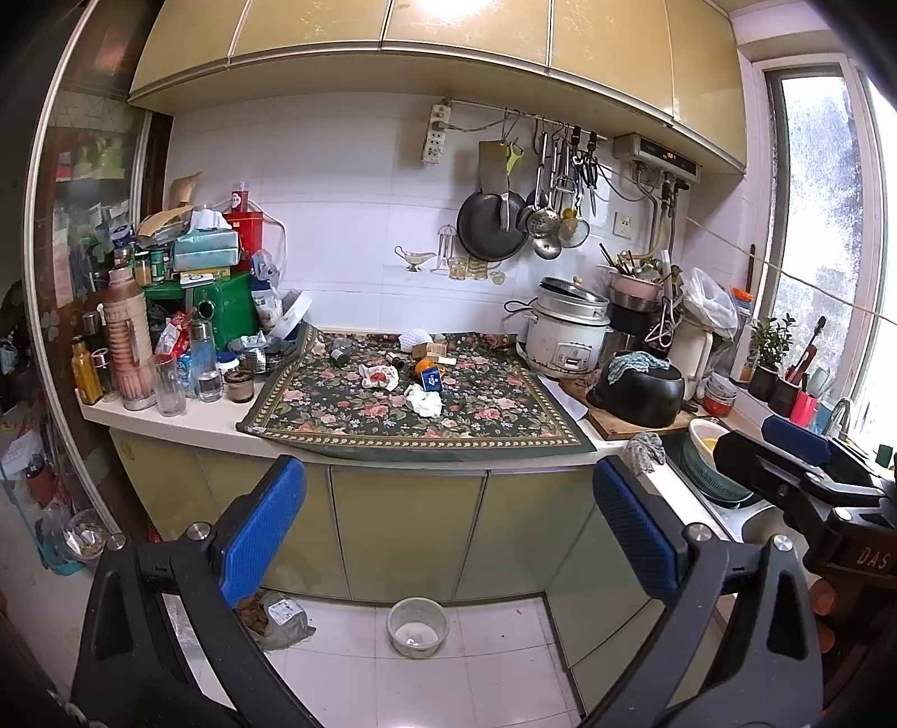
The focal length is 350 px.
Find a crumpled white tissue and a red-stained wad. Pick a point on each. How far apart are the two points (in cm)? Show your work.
Crumpled white tissue: at (424, 401), depth: about 79.9 cm
Red-stained wad: at (378, 376), depth: about 83.7 cm
Offset across the image: about 12.9 cm
Depth offset = 83.7 - 79.9 = 3.8 cm
Straight-line distance = sqrt(offset across the image^2 + depth offset^2) = sqrt(12.9^2 + 3.8^2) = 13.4 cm
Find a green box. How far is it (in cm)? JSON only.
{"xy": [221, 308], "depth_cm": 74.1}
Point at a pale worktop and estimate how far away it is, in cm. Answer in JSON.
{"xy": [168, 424], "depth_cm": 56.8}
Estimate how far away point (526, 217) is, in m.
0.973
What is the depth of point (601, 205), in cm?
103.5
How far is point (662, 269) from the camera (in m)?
0.984
